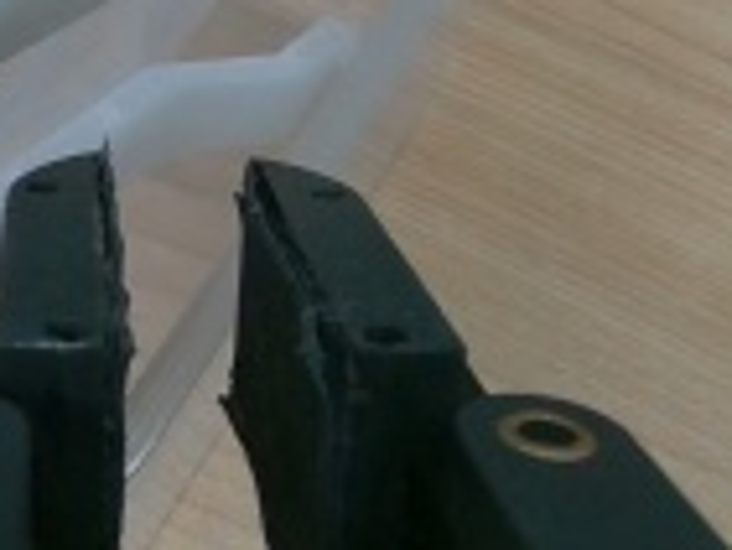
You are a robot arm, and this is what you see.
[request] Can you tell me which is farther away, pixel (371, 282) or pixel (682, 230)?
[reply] Pixel (682, 230).
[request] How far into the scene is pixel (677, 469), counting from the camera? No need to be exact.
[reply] 22 cm.
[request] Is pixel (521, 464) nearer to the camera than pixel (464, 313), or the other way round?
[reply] Pixel (521, 464).
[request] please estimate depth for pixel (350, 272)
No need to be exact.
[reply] 9 cm.
